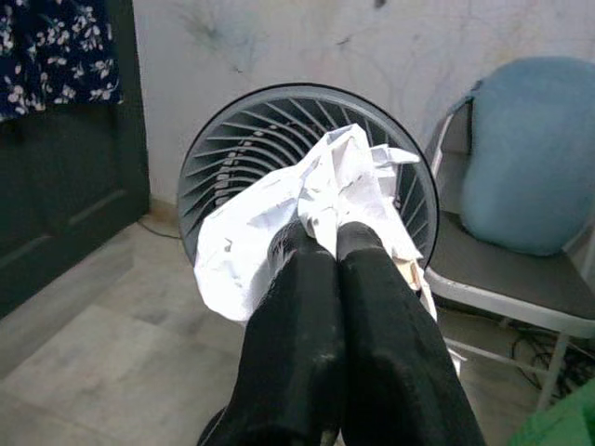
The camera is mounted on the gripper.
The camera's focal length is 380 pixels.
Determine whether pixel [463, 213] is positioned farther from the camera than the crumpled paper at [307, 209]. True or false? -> True.
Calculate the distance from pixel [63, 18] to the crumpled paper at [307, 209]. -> Pixel [63, 18] and the crumpled paper at [307, 209] are 1.064m apart.
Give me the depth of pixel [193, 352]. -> The depth of pixel [193, 352] is 0.973m.
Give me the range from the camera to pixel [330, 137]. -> Pixel [330, 137] appears at a camera distance of 0.111m.
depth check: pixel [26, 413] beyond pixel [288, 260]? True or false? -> True.
